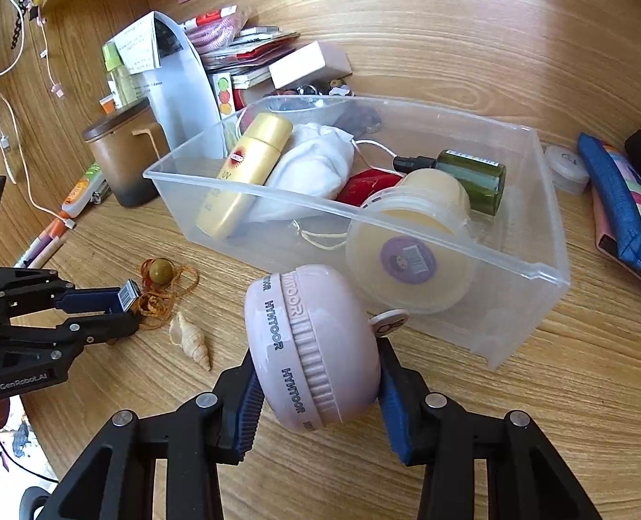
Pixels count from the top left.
### I'd like the distance from the camera to the pink case at pixel x=311, y=348. Answer in mm.
80 millimetres.

### The point at x=396, y=78 and the point at x=465, y=161: which is further from the camera?
The point at x=396, y=78.

### In this picture, how far from the camera is the point at x=507, y=181? Answer in mm.
200 millimetres.

### The point at x=261, y=267 nearer to the lens than the point at x=553, y=260?
No.

### Does the gap between the lens and the point at x=210, y=396 exceed 30 millimetres?
Yes.

### Camera distance of the point at x=363, y=36? Answer in mm.
274 millimetres.

